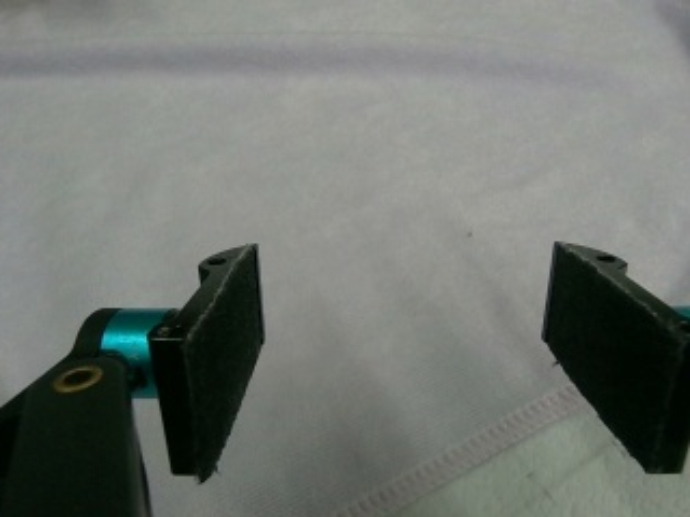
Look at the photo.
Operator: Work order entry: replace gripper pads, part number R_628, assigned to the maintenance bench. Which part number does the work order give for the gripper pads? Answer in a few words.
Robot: Part number R_628
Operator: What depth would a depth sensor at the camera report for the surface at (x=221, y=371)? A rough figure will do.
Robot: 0.08 m
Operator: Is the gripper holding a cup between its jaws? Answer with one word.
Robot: No
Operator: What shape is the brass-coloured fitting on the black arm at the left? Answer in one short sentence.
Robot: It is a round ring.
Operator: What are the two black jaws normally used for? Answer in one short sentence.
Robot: They are used to grip and hold objects.
